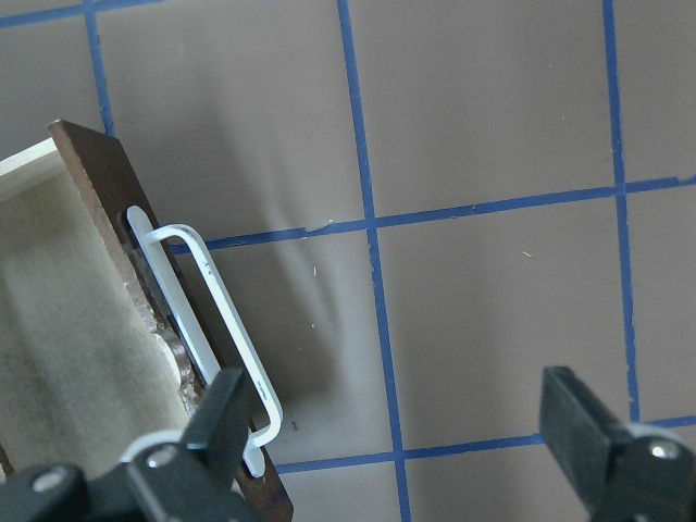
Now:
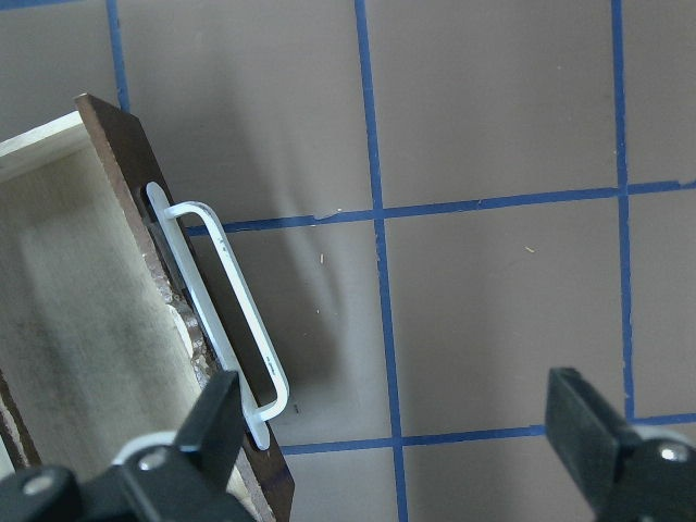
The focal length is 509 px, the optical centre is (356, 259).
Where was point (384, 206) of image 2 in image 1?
[376, 215]
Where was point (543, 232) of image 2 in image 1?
[540, 236]
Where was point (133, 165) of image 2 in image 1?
[112, 190]
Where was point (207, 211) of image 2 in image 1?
[190, 234]
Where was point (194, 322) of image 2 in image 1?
[181, 349]
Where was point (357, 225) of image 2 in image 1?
[349, 236]
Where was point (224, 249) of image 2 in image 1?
[210, 272]
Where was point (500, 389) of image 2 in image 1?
[503, 398]
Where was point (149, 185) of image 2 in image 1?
[130, 209]
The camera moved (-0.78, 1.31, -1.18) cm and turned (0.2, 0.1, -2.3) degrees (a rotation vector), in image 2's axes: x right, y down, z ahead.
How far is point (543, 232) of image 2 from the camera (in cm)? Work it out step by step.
Same point in image 1: (540, 236)
Lens distortion: small
Corrected for the turn = (540, 236) rotated by (-0.2, -0.1, 2.3) degrees = (540, 245)
Shift in y = 245 − 232 = 13 px
Pixels from centre = 245 − 259 = -14 px
Depth = (focal length × move down − pixels from centre × move ahead) ÷ shift = (509 × 1.31 − (-14) × (-1.18)) ÷ 13 = (666.79 − 16.52) ÷ 13 = 650.27 ÷ 13 = 50.0 cm
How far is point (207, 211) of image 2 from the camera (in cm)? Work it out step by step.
Same point in image 1: (190, 234)
Lens distortion: small
Corrected for the turn = (190, 234) rotated by (-0.2, -0.1, 2.3) degrees = (190, 229)
Shift in y = 229 − 211 = 18 px
Pixels from centre = 229 − 259 = -30 px
Depth = (focal length × move down − pixels from centre × move ahead) ÷ shift = (509 × 1.31 − (-30) × (-1.18)) ÷ 18 = (666.79 − 35.4) ÷ 18 = 631.39 ÷ 18 = 35.1 cm
